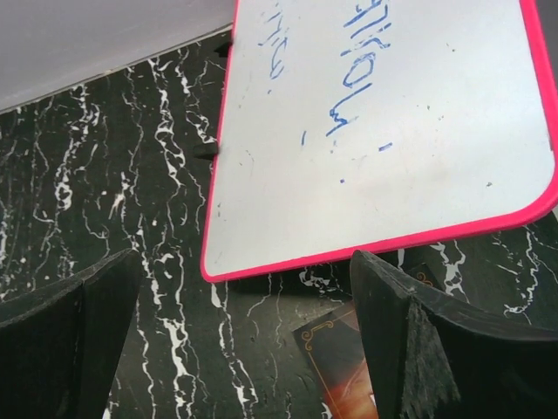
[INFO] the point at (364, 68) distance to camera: 26.4 centimeters
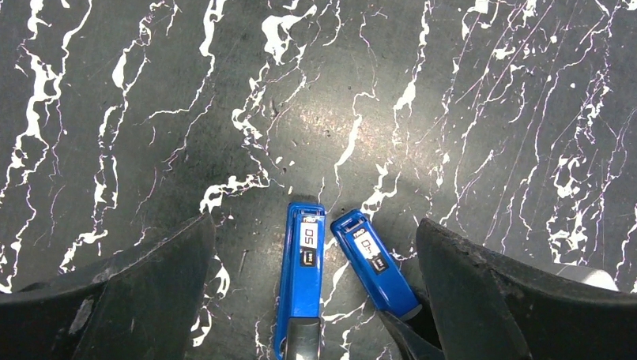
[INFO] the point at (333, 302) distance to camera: 32.1 centimeters
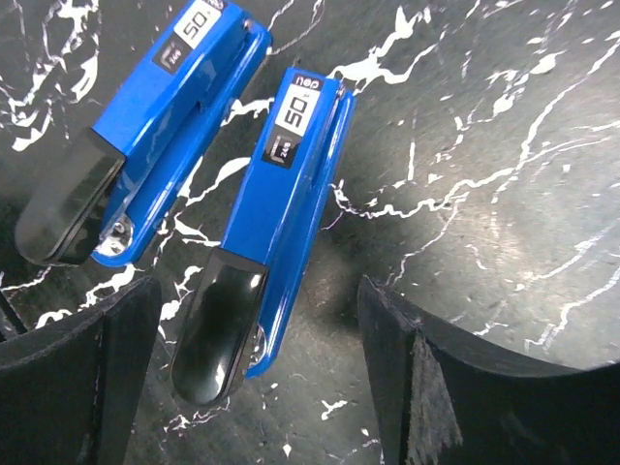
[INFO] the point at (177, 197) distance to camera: 22.3 centimeters
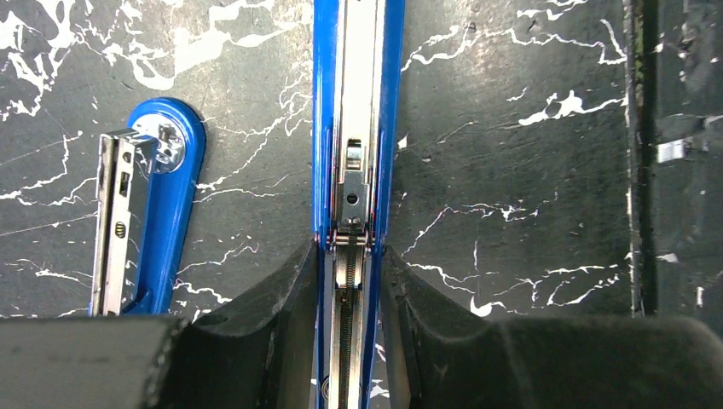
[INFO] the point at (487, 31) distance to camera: 15.4 centimeters
